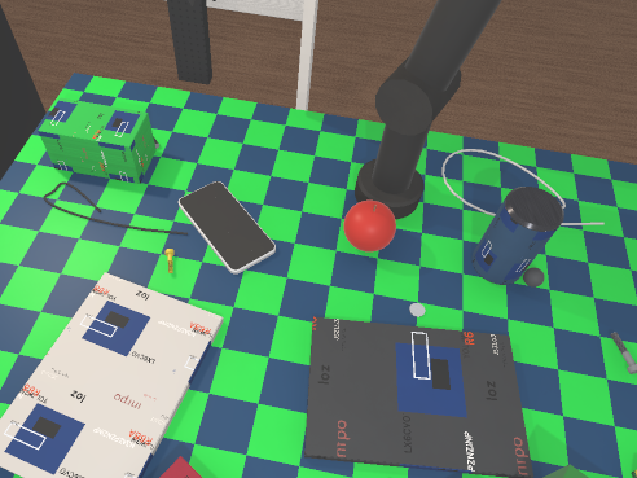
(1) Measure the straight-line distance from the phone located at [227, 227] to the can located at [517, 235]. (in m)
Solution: 0.358 m
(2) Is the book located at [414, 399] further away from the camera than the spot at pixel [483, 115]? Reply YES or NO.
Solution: NO
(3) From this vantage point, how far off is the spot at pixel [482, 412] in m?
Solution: 0.579 m
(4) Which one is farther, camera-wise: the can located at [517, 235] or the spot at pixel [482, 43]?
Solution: The spot at pixel [482, 43]
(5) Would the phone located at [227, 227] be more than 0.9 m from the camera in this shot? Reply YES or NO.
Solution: NO
